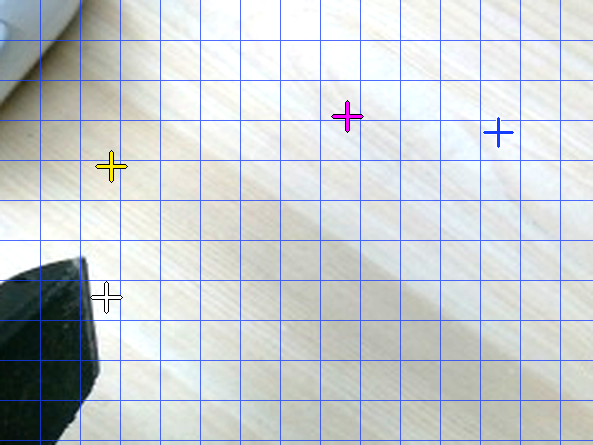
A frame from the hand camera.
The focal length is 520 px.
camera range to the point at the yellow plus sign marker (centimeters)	21.1
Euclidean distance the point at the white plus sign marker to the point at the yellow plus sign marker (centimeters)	5.3
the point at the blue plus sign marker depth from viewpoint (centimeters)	21.2
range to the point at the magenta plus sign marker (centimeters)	21.4
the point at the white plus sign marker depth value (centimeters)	20.5
